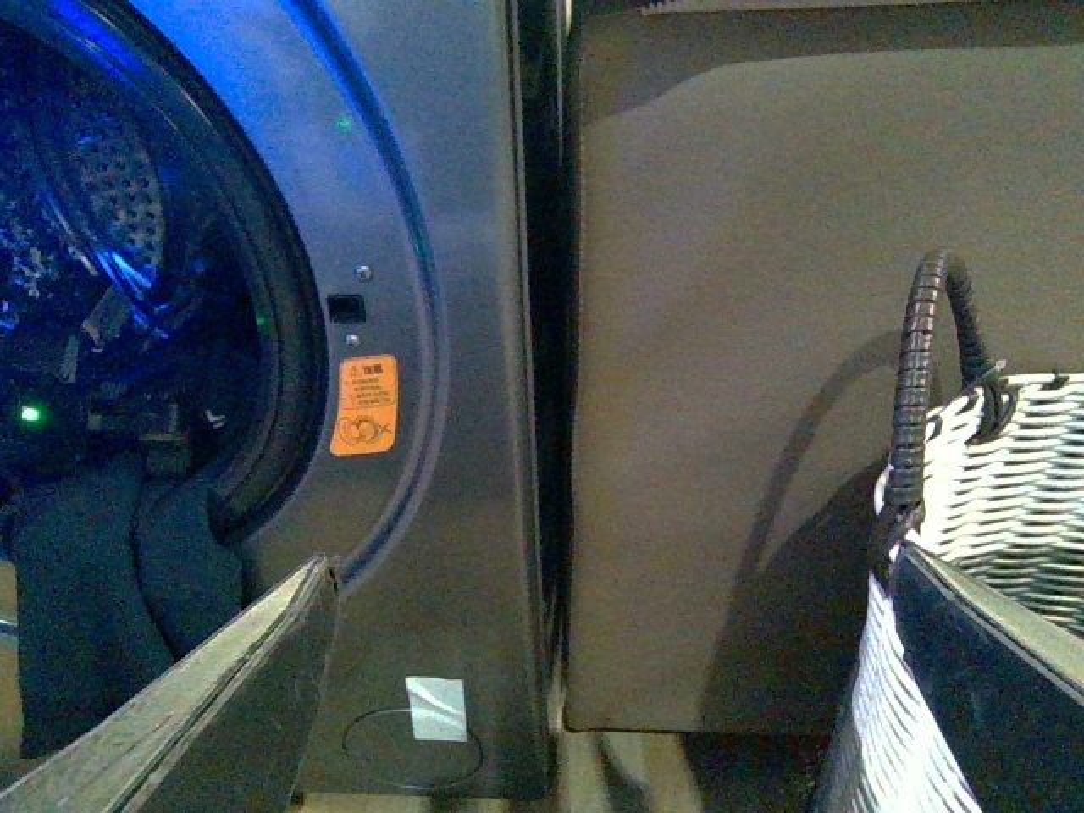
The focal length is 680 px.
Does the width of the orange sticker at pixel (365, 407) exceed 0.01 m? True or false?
True.

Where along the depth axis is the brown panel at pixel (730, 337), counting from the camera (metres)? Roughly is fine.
0.32 m.

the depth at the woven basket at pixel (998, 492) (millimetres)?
322 mm.

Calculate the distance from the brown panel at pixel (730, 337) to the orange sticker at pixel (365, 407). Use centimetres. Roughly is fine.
18 cm.

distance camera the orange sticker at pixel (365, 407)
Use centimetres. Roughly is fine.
34 cm.

